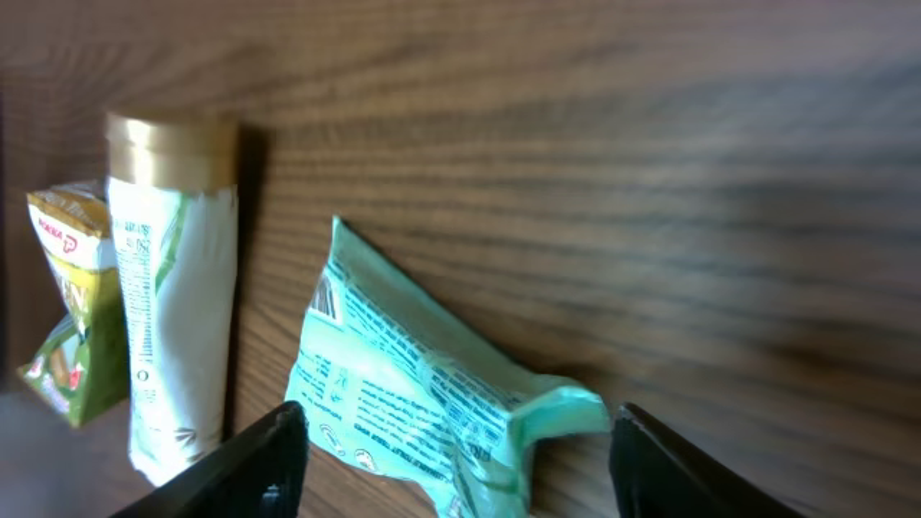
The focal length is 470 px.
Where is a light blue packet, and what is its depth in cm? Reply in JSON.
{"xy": [429, 412], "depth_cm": 13.8}
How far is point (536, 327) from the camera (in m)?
0.145
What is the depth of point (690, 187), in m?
0.119
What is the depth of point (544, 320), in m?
0.143
